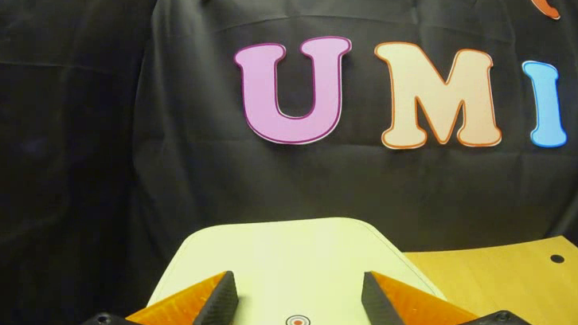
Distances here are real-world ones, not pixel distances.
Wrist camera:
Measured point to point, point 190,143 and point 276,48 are 39 cm apart.
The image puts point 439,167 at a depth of 56 cm.
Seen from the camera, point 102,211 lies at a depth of 55 cm.
